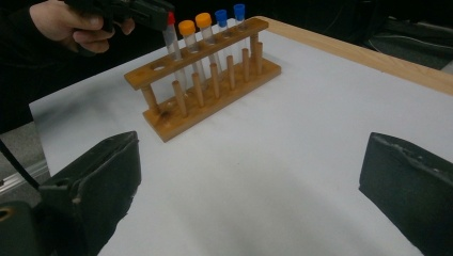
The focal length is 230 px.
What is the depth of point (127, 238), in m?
0.24
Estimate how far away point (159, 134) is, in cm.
32.7
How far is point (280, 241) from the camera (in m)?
0.22
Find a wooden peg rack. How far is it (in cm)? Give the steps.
Location: (172, 115)
Opposite edges: (148, 106), (262, 49)
Size in the image = √((262 − 148)² + (106 − 49)²) = 127 px
True size ≈ 20.3 cm
Depth = focal length × true size / size in the image = 230 × 20.3 / 127 = 36.8 cm
